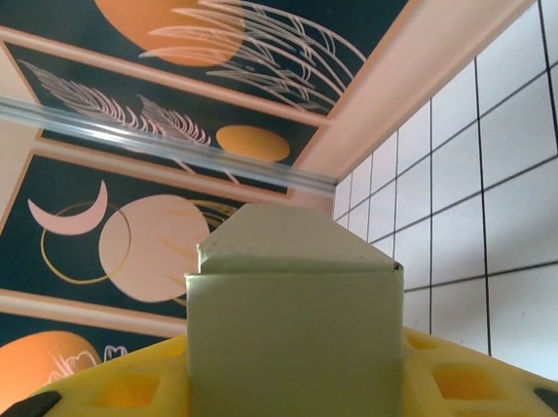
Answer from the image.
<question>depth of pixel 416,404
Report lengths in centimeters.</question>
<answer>Approximately 5.9cm.</answer>
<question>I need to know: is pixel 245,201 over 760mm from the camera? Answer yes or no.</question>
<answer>Yes</answer>
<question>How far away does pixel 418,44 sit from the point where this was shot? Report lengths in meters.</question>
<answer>Its depth is about 0.551m.</answer>
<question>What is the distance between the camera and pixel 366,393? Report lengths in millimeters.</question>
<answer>Pixel 366,393 sits about 73mm away.</answer>
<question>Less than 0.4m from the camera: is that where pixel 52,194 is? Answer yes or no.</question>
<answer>No</answer>
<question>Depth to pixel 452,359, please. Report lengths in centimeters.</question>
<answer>Close to 7.2cm.</answer>
